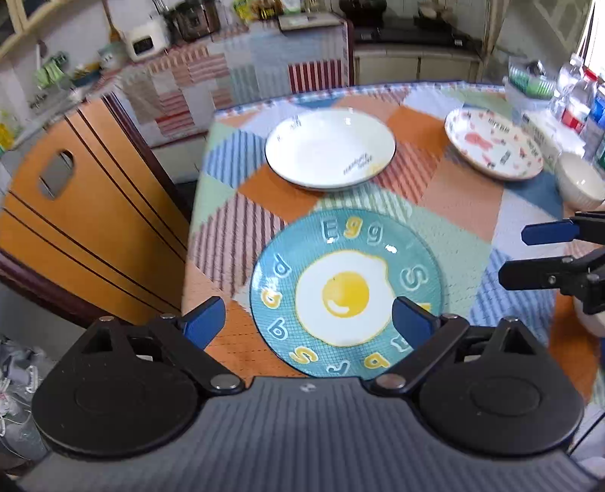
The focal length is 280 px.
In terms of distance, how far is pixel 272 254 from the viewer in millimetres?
316

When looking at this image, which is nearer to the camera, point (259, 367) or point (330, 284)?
point (259, 367)

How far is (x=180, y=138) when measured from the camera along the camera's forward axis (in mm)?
1339

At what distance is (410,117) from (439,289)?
14.62 inches

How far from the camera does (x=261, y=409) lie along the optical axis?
0.168 ft

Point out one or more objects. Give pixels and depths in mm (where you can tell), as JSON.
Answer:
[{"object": "patchwork cloth", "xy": [434, 197], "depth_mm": 372}, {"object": "wooden chair", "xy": [87, 211], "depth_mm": 372}, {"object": "white bowl", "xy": [580, 181]}, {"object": "white plate", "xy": [330, 148], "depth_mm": 458}, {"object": "bunny-print plate", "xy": [494, 144], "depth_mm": 420}, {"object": "green basket", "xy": [529, 81]}]

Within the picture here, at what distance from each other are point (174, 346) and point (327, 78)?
1.38m

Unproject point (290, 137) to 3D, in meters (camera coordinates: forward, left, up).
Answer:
(0.460, 0.026, 0.161)

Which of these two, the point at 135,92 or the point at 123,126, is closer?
the point at 123,126

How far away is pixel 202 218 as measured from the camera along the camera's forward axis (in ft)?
1.31

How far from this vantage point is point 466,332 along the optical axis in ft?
0.27

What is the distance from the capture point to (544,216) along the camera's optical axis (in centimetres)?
32.6

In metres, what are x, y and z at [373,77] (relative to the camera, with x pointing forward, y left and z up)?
(1.221, -0.334, 0.768)

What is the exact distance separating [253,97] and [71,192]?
107.7 cm

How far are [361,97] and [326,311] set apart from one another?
469 mm

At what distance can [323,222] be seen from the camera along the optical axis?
0.34 meters

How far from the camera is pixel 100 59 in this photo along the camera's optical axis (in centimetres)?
106.4
